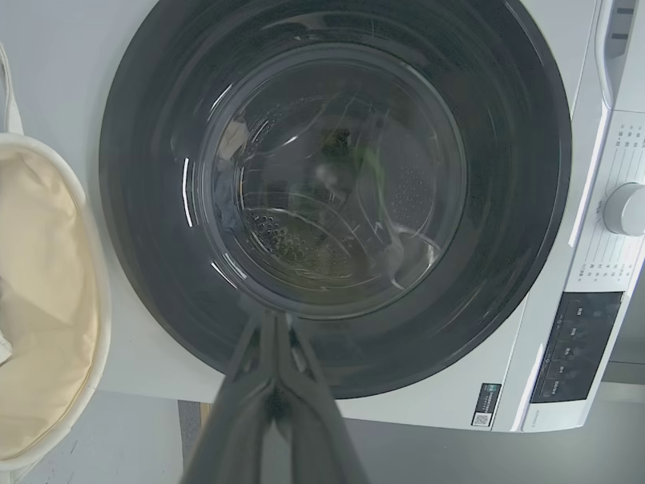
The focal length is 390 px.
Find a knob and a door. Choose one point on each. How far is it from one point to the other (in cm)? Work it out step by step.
Knob: pixel (628, 208), depth ≈ 42.0 cm
Door: pixel (136, 199), depth ≈ 42.2 cm
Difference across the image ≈ 54.7 cm
Depth difference = 42.2 - 42.0 = 0.2 cm
Total distance = sqrt(difference across the image^2 + depth difference^2) = sqrt(54.7^2 + 0.2^2) = 54.7 cm
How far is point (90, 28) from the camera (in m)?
0.394
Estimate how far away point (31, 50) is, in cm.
40.6
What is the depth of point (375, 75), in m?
0.402
